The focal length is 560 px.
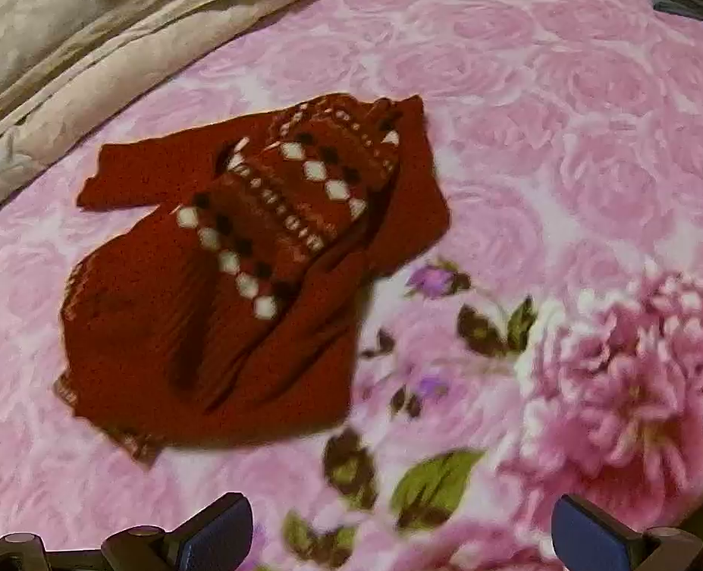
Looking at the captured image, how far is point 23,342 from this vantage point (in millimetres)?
555

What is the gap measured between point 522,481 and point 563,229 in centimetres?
21.6

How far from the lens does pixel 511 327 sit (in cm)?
43.0

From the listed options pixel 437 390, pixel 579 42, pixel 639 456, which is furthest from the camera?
pixel 579 42

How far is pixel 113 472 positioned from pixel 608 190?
50.4 centimetres

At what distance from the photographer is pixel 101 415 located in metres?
0.437

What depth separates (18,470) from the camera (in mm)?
479

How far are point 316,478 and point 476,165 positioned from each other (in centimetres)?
31.0

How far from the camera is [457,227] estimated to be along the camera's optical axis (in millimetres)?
484

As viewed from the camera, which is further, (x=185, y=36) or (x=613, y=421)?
(x=185, y=36)

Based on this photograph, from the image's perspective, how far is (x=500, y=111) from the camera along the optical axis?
54.3 centimetres

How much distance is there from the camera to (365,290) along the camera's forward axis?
47.5 centimetres

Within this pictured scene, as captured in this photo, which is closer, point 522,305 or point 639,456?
point 639,456

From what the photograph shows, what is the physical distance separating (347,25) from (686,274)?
19.62 inches

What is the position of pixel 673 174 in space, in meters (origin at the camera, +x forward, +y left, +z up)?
(0.463, -0.293, 0.112)

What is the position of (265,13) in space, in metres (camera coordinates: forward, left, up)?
(0.693, 0.118, 0.364)

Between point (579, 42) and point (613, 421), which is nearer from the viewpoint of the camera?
point (613, 421)

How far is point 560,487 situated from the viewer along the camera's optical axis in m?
0.361

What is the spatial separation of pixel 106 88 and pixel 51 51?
95 mm

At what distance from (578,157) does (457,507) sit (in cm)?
33.2

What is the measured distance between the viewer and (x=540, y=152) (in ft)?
1.657

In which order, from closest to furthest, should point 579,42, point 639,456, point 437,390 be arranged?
1. point 639,456
2. point 437,390
3. point 579,42

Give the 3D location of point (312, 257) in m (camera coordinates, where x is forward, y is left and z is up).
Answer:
(0.427, 0.030, 0.021)
